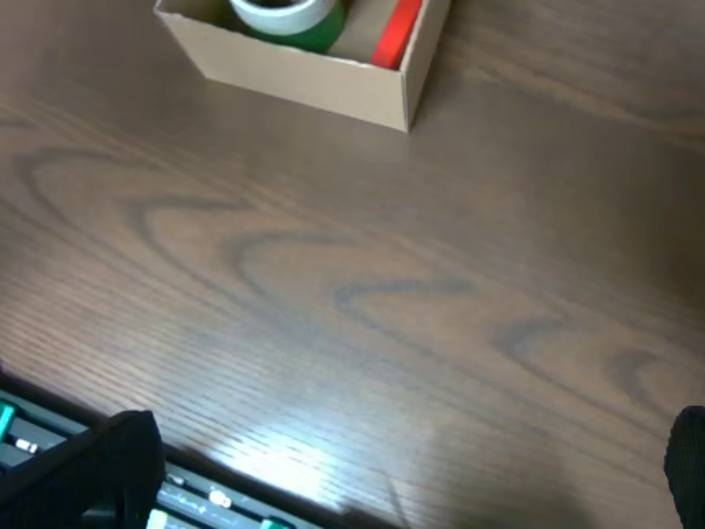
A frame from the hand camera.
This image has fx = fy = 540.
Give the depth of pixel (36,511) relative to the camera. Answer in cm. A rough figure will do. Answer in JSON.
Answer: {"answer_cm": 7}
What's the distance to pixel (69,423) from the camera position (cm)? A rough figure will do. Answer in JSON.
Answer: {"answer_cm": 44}
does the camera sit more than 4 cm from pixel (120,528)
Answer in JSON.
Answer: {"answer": true}
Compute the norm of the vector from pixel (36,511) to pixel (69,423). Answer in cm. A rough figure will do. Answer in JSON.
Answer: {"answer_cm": 41}
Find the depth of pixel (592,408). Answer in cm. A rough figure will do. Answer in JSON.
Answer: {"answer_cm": 40}
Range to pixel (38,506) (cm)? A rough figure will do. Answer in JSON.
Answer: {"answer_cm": 7}
